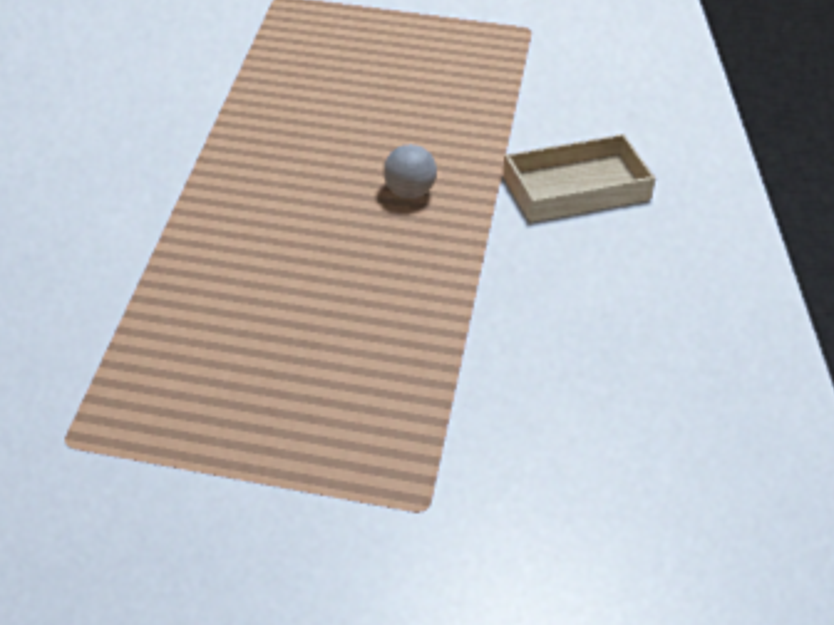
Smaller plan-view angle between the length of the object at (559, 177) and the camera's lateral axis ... 19 deg
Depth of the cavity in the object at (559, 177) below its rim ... 1.8 cm
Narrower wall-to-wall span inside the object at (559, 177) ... 5.1 cm
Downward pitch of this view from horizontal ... 45 deg
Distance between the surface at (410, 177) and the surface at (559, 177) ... 12.3 cm
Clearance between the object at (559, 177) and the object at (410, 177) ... 5.5 cm
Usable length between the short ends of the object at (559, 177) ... 9.2 cm
